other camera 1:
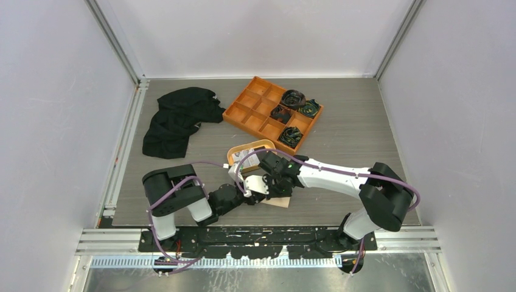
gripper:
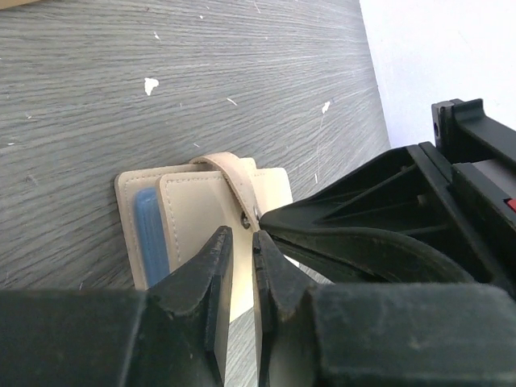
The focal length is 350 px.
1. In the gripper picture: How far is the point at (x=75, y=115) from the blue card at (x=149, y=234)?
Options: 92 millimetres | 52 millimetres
52 millimetres
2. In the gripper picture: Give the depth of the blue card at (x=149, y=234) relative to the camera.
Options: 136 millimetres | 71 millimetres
136 millimetres
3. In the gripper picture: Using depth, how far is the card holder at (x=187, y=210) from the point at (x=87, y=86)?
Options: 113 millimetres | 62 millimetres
62 millimetres
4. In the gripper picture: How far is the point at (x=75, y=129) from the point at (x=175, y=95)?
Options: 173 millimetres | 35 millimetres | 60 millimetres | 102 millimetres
60 millimetres
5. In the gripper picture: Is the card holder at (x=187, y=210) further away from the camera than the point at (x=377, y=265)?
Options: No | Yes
Yes
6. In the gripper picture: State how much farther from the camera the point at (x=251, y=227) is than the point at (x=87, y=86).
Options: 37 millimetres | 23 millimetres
37 millimetres
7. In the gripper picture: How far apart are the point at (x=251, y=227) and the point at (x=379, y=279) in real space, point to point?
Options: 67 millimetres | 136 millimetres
67 millimetres
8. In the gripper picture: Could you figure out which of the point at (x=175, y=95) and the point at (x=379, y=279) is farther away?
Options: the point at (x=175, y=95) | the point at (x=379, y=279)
the point at (x=175, y=95)
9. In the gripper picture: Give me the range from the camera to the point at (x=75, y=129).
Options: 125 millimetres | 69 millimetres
125 millimetres
